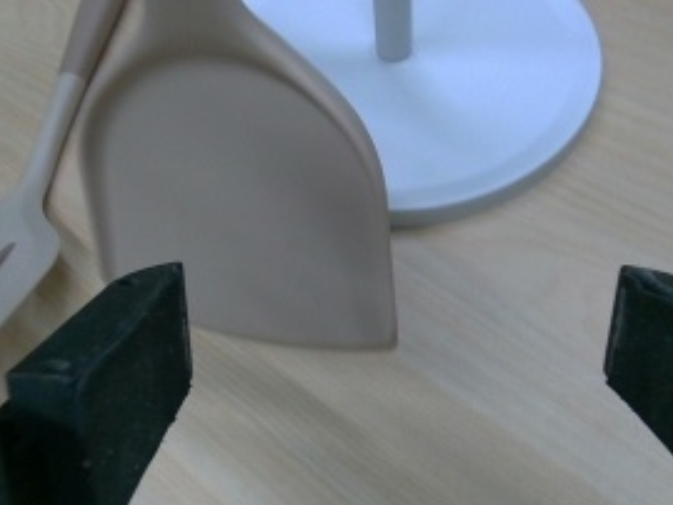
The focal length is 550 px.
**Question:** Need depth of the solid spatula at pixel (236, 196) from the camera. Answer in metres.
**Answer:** 0.171 m

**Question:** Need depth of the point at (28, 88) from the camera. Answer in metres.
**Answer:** 0.321 m

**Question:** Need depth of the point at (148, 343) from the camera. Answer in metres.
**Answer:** 0.082 m

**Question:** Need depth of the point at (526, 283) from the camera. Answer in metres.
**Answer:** 0.222 m

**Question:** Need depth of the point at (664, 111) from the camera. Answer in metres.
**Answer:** 0.261 m

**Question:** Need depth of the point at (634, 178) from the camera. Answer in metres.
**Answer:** 0.243 m

